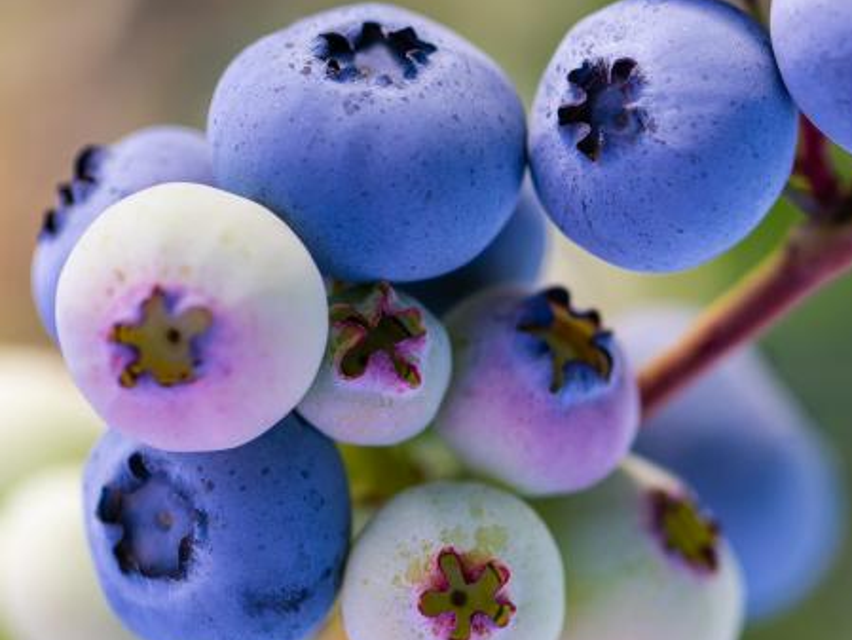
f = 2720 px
Input: I want to know how far the star-shaped calyx near x=372, y=52 is from the camera.
[1] 5.5 inches
[2] 3.0 inches
[3] 10.0 inches
Output: [1] 5.5 inches
Input: How wide is the blueberry near x=370, y=141 where the fingers would close on it?
Output: 0.6 inches.
